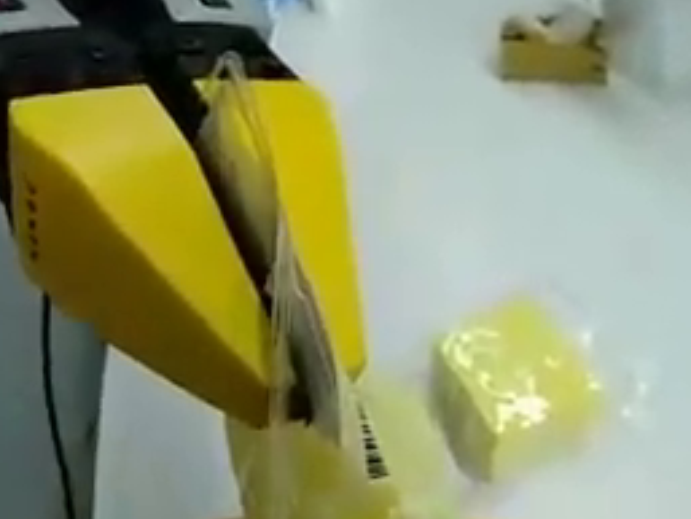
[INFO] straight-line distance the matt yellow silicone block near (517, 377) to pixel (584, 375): 4.0cm
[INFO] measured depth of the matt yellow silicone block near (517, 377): 30.3cm
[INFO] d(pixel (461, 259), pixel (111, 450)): 30.0cm
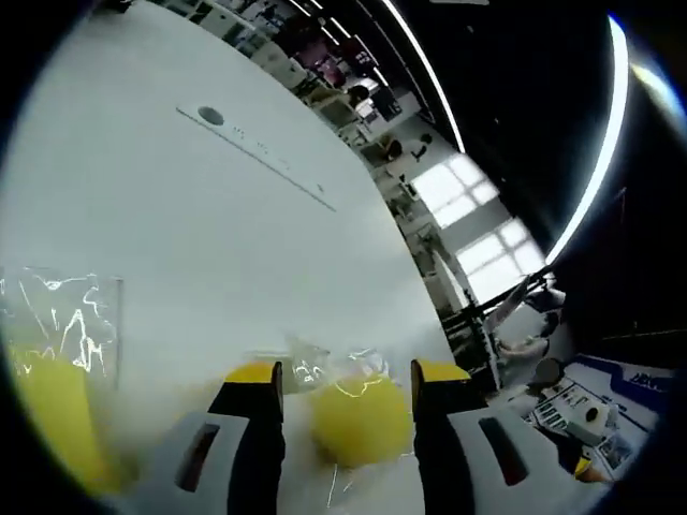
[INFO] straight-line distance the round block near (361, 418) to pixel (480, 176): 581.8cm
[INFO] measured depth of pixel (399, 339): 32.7cm
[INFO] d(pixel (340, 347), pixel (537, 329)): 467.3cm
